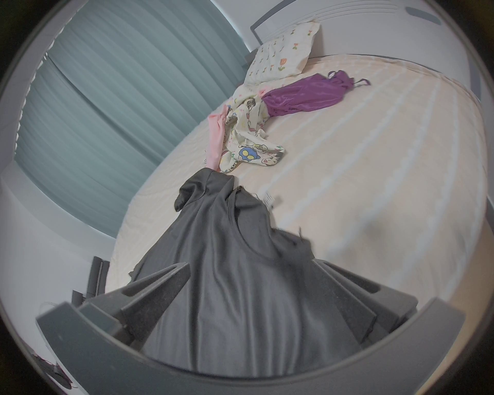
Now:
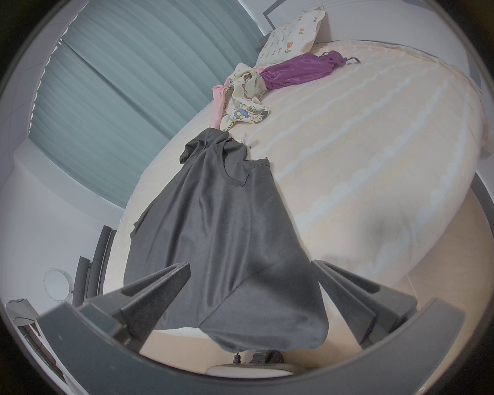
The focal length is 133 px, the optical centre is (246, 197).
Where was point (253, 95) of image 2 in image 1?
[256, 124]
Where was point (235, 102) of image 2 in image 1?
[237, 137]
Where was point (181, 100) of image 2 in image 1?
[168, 123]
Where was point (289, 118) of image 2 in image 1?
[315, 166]
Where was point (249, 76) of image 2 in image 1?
[253, 103]
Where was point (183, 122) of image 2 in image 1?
[171, 145]
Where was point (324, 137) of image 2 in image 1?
[368, 204]
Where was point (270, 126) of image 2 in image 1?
[293, 176]
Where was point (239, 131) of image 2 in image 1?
[248, 176]
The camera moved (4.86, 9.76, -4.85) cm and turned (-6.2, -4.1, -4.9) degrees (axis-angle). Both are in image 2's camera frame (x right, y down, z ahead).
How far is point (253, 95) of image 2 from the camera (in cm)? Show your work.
Match in image 1: (256, 124)
Lens distortion: too large to triangulate
Depth by eye ≈ 36.3 cm
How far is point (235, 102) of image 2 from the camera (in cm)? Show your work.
Match in image 1: (237, 137)
Lens distortion: too large to triangulate
Depth by eye ≈ 33.0 cm
